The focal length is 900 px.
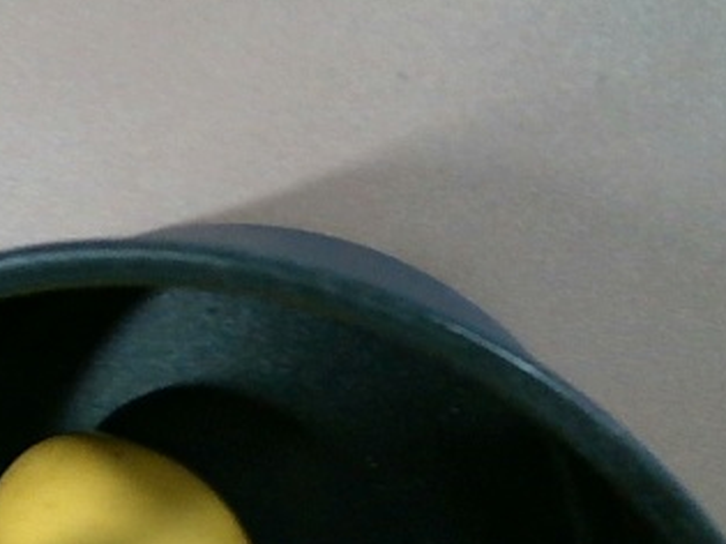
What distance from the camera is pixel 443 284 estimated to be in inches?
7.23

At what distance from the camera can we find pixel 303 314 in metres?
0.182

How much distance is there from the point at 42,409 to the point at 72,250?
0.091m

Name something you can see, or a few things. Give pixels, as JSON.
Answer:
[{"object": "pot", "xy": [637, 512]}]

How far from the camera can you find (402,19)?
0.180 meters

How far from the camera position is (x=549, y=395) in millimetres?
116

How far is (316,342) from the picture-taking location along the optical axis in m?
0.183

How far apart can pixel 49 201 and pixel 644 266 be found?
122 millimetres

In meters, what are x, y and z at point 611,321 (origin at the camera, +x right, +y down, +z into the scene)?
(0.049, 0.010, 0.187)

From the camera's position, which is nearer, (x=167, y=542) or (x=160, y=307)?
(x=167, y=542)

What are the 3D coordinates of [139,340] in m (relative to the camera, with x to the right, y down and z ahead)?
(-0.047, 0.014, 0.185)

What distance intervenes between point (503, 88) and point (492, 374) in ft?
0.274

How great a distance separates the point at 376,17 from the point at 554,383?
0.302 ft

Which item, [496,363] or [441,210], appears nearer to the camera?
[496,363]

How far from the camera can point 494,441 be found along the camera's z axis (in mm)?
183

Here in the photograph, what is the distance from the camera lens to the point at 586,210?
0.604ft

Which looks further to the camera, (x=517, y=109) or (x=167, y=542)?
(x=517, y=109)

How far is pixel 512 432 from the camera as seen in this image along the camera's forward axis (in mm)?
182
